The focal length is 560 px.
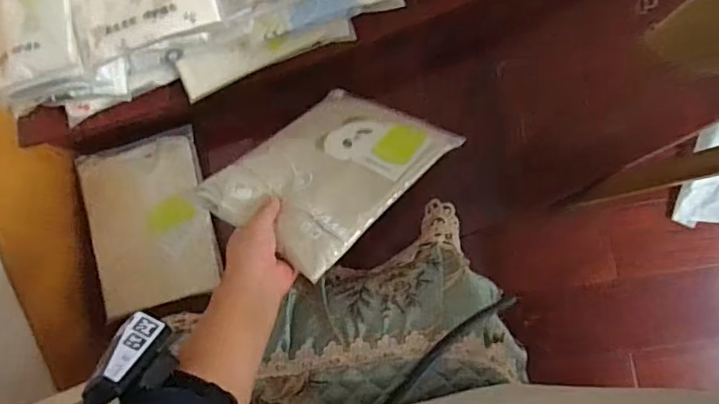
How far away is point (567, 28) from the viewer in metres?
1.027

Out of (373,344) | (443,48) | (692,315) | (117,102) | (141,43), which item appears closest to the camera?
(373,344)

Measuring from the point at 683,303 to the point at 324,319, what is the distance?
0.761m

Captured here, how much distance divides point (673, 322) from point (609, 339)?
111mm

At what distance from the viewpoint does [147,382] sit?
1.235 ft

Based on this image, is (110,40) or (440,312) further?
(110,40)

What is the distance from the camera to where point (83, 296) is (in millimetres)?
903

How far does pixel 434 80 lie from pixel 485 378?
1.798 ft

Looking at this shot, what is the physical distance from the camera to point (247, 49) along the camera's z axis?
2.371 feet

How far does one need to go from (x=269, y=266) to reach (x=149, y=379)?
6.97 inches

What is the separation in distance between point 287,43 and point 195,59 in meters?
0.126

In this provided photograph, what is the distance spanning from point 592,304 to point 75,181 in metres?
0.937

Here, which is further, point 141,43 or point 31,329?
point 31,329

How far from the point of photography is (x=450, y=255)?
60.5 centimetres

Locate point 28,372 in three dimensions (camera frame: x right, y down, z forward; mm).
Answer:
(-481, 248, 798)

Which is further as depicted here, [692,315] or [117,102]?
[692,315]

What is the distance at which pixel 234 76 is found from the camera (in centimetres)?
74.7

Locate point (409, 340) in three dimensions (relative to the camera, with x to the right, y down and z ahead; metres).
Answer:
(0.048, 0.136, 0.564)

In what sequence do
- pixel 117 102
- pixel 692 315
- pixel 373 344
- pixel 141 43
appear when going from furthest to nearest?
pixel 692 315 → pixel 117 102 → pixel 141 43 → pixel 373 344

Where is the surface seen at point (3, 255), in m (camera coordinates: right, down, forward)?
(-0.500, 0.075, 0.764)

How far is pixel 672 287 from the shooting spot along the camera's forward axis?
1046 mm

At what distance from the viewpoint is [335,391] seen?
557mm

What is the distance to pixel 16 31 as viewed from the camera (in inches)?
25.96
